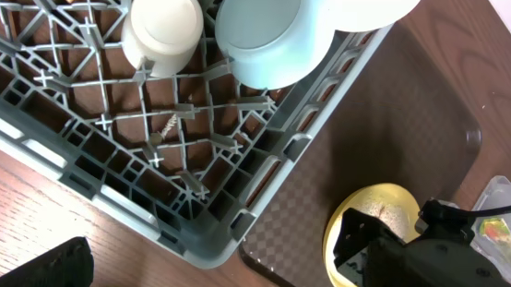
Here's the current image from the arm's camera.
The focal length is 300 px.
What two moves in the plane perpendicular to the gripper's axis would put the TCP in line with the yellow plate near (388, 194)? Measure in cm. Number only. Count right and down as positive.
[24.8, 18.9]
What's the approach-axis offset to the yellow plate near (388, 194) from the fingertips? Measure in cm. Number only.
30.8
